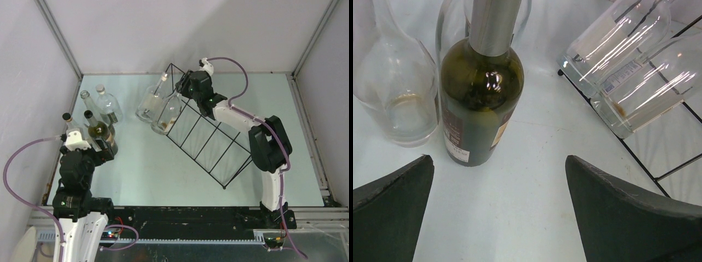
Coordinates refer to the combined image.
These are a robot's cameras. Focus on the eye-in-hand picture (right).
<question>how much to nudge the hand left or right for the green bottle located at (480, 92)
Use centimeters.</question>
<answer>Left 1.3 centimeters</answer>
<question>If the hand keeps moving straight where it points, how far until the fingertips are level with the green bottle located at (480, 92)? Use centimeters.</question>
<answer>5.7 centimeters</answer>
